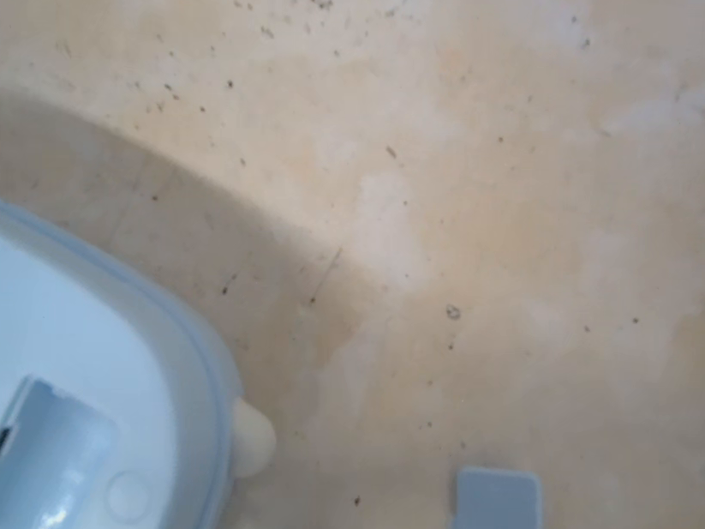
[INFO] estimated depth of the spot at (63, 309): 0.085 m
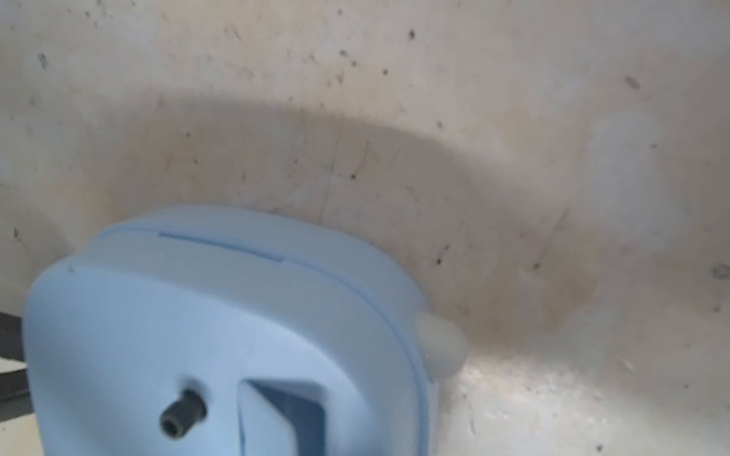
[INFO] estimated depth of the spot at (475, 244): 0.110 m
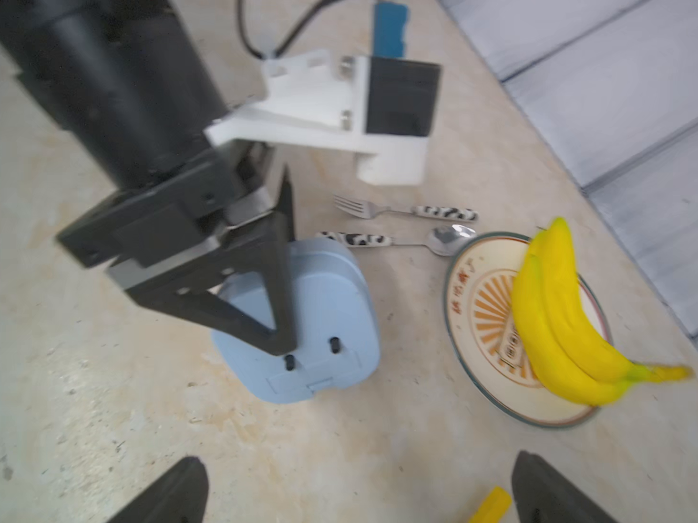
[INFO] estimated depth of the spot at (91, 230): 0.115 m
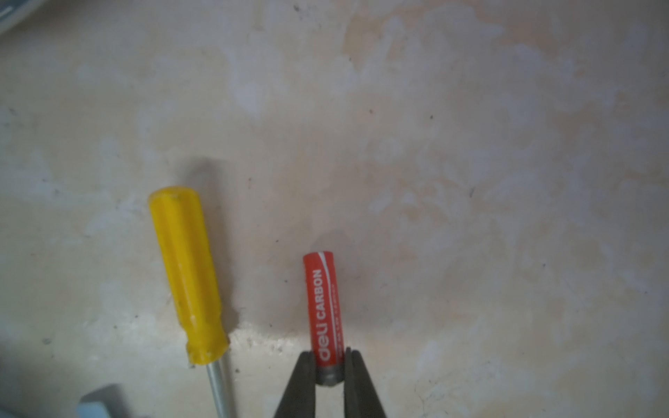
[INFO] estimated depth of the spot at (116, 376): 0.107 m
